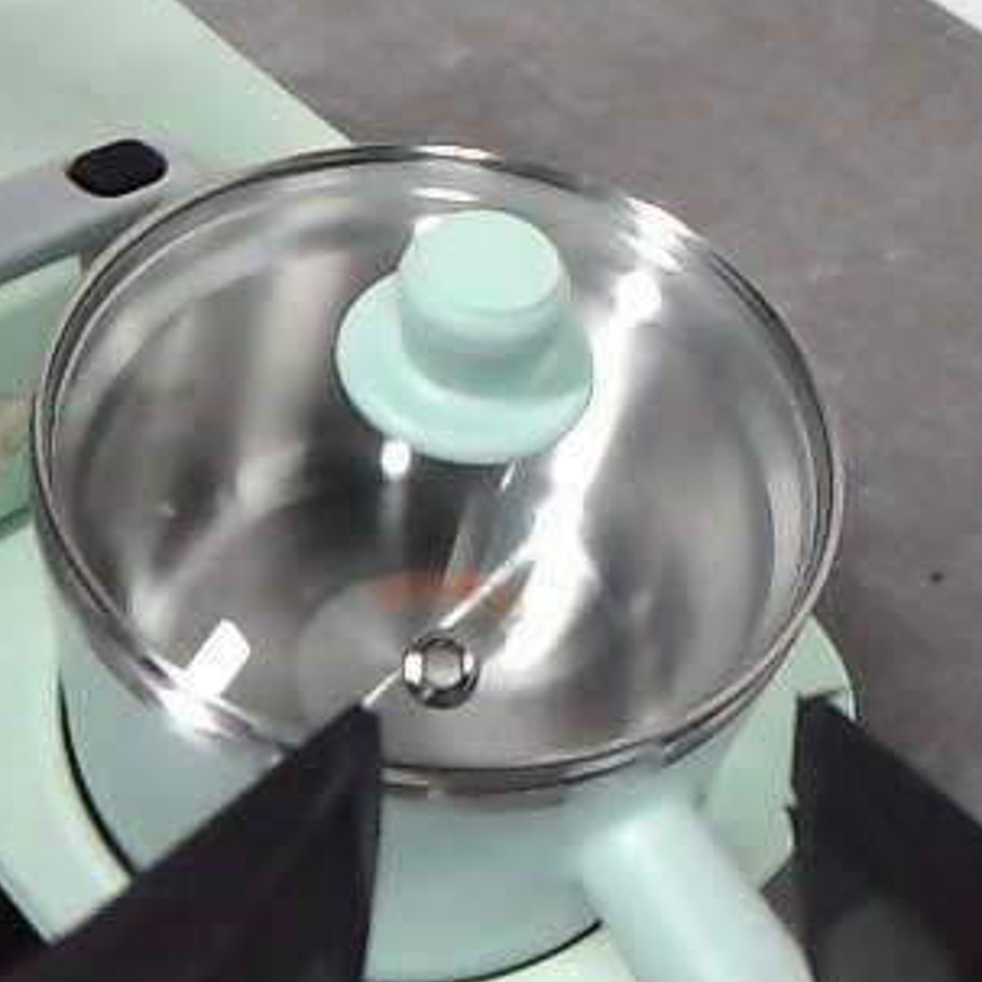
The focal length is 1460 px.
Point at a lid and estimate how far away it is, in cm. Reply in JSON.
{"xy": [273, 533], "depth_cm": 32.6}
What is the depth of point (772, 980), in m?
0.25
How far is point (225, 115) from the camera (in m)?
0.42
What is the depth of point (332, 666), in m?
0.33
